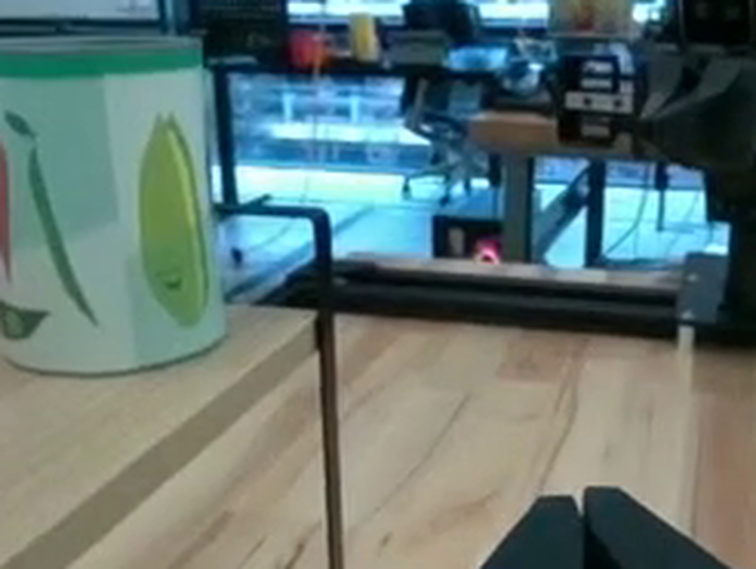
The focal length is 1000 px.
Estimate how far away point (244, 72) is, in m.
4.671
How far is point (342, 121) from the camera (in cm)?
488.9
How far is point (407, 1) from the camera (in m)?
4.527
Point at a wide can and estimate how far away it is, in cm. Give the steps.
Location: (87, 106)
Opposite edges: (76, 39), (105, 370)
Apparent size = √((105 − 76)² + (370 − 39)²) = 332 px
Real size ≈ 8.3 cm
Depth = focal length × real size / apparent size = 1000 × 8.3 / 332 = 25.0 cm
